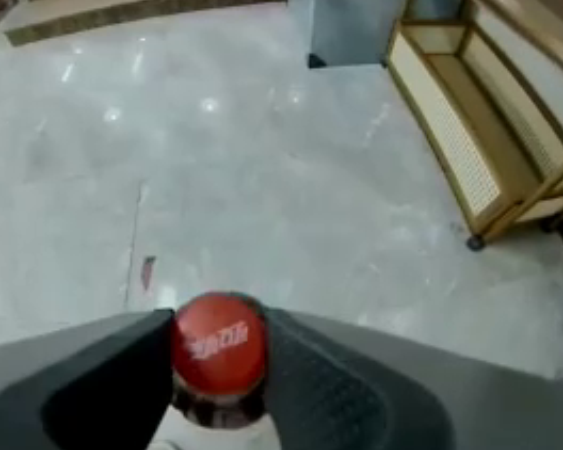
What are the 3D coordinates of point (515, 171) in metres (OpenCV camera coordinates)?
(0.649, -0.119, 0.817)

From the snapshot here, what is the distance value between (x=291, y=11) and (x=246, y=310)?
1456 millimetres

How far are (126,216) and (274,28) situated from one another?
3.171 ft

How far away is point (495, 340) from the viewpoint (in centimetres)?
68.1

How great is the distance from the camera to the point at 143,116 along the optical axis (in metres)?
0.944

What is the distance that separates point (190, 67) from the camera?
1060 mm

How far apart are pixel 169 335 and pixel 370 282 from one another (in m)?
0.678

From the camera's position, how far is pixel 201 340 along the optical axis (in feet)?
0.355

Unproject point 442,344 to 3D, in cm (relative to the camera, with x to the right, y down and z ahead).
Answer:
(34.6, 26.1, 68.1)

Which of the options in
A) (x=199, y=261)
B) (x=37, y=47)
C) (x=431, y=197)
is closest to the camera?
(x=199, y=261)

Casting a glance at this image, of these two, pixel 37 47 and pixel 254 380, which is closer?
pixel 254 380

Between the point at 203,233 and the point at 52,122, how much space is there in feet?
2.422

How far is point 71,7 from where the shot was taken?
1.159m

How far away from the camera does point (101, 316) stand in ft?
2.197

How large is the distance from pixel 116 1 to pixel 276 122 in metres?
1.084

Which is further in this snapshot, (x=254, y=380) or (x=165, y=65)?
(x=165, y=65)

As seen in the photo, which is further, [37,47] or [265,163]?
[37,47]

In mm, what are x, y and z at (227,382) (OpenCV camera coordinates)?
(-17, 54, 107)

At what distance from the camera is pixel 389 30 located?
948 mm

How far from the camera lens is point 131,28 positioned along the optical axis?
47.22 inches

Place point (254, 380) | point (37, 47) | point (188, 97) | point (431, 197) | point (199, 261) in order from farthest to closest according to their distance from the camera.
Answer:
point (37, 47)
point (188, 97)
point (431, 197)
point (199, 261)
point (254, 380)

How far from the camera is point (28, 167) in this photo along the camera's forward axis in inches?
32.90

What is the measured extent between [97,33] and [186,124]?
0.870 metres
